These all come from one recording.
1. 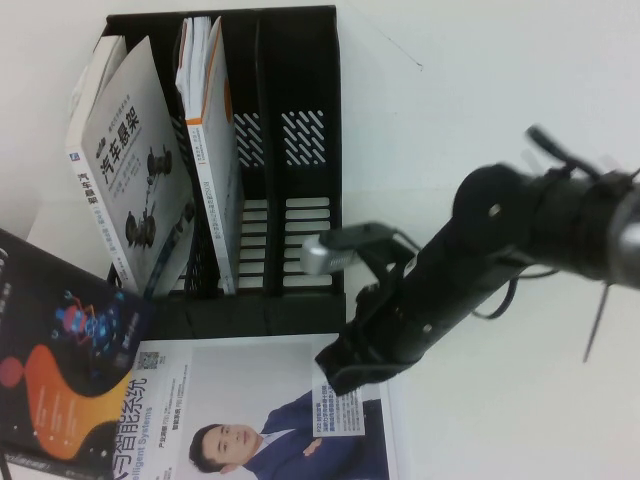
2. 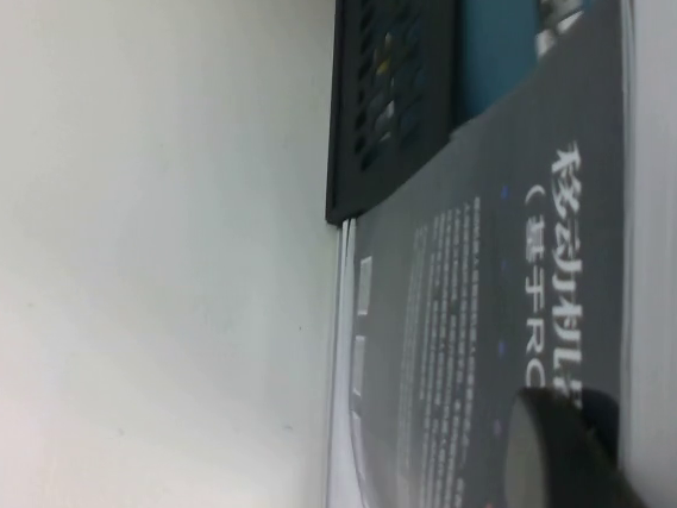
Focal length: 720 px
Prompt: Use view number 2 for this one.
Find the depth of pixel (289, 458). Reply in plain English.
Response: About 37.6 centimetres from the camera.

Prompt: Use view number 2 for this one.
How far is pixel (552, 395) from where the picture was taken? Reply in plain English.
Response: Maybe 10.8 centimetres.

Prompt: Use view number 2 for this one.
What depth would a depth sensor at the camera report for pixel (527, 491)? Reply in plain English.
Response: It's about 10.0 centimetres away.

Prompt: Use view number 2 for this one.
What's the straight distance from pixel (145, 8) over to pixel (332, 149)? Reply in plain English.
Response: ~12.5 centimetres

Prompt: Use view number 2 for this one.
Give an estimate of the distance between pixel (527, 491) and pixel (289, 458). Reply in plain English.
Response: About 29.0 centimetres apart.

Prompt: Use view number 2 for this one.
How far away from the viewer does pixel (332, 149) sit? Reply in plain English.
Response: That's 40.5 centimetres.

